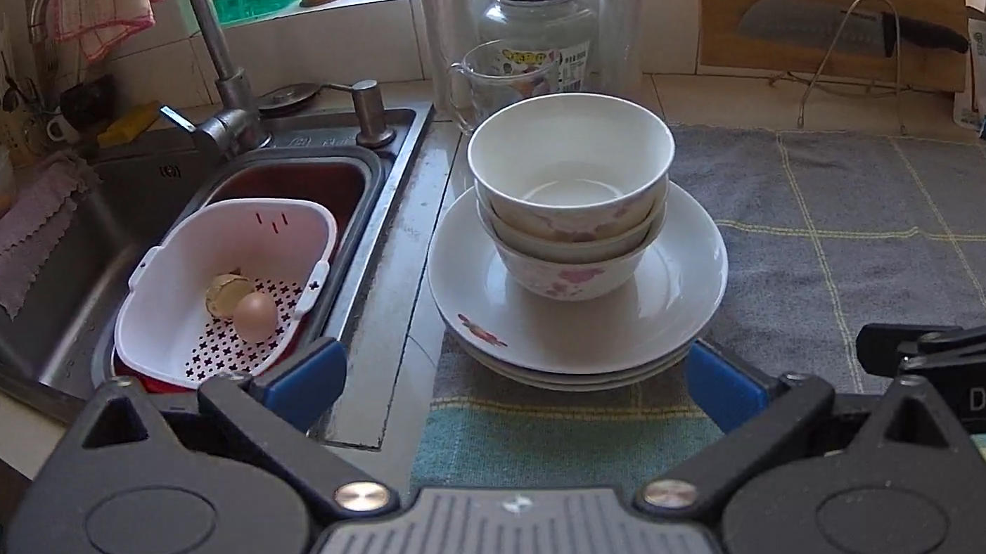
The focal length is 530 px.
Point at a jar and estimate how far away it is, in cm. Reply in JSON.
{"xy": [536, 10], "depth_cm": 45.5}
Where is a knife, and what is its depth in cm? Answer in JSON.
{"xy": [782, 17], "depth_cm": 44.5}
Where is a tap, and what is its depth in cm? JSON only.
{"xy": [235, 128], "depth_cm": 49.5}
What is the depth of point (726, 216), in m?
0.383
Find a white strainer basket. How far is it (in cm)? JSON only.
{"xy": [278, 242], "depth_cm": 46.8}
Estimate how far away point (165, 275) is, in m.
0.411
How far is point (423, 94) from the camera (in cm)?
58.2
